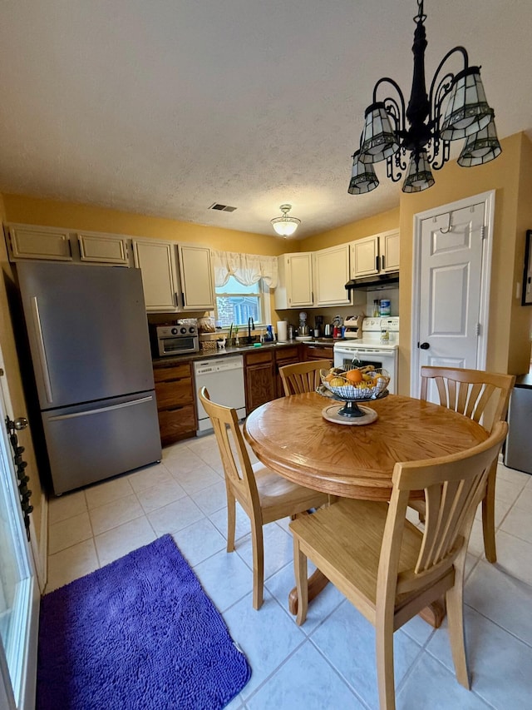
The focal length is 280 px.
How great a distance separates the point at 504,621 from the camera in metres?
1.21

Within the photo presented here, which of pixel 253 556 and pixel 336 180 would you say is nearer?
pixel 253 556

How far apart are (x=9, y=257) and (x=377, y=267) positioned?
3.70 meters

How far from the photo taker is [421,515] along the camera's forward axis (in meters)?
1.57

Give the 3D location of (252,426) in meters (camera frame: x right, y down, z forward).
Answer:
(-0.07, 0.36, 1.43)

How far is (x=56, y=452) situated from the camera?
2.18 meters

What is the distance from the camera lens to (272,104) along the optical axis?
65.1 inches

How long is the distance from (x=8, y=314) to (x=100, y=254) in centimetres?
107

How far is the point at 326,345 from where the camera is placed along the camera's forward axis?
3.79m

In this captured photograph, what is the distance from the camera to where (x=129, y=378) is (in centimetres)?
247

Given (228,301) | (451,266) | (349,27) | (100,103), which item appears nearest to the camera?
(349,27)

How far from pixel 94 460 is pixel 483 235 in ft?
12.1

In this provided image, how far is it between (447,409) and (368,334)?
2415mm

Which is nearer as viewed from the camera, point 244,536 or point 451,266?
point 244,536

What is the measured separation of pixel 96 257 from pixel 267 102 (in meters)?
2.08

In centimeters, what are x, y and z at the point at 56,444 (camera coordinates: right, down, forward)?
(-160, 68, 217)

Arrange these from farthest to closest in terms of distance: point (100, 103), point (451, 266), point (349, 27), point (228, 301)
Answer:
point (228, 301) > point (451, 266) > point (100, 103) > point (349, 27)

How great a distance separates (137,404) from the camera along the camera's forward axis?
8.31ft

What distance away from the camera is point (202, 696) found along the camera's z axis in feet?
3.32

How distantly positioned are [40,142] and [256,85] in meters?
1.47

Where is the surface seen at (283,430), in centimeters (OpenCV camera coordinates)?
(8, 36, 134)

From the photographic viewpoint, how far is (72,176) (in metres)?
2.31

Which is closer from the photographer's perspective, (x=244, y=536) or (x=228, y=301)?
(x=244, y=536)
